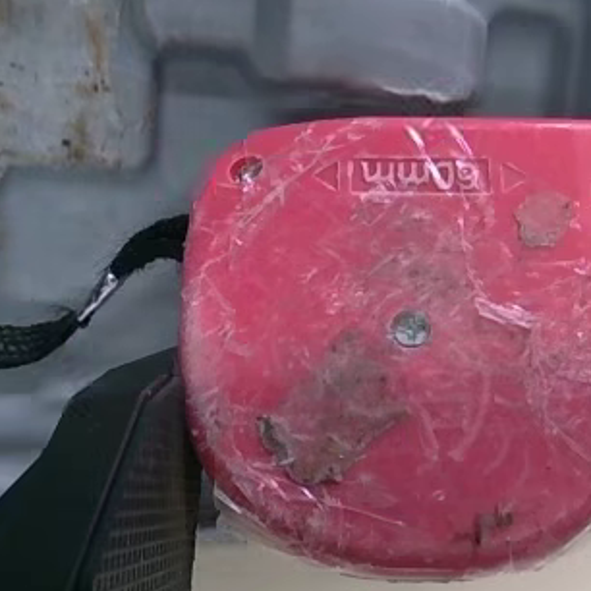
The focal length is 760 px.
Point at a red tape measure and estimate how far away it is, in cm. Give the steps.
Position in the image: (418, 362)
Edges: (420, 118), (420, 576)
Apparent size = 576 − 118 = 458 px
Real size ≈ 5.4 cm
Depth = focal length × real size / apparent size = 760 × 5.4 / 458 = 9.0 cm
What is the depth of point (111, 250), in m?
0.111
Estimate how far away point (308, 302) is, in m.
0.087
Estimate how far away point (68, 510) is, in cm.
6.3
